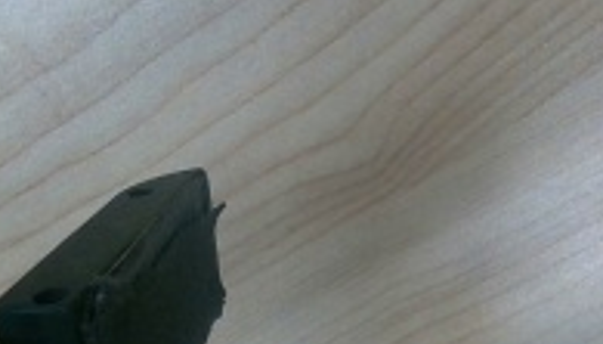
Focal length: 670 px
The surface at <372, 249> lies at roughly 16.2 cm from the camera.
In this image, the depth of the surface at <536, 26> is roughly 15.3 cm.
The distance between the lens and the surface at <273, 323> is 16.7 cm.
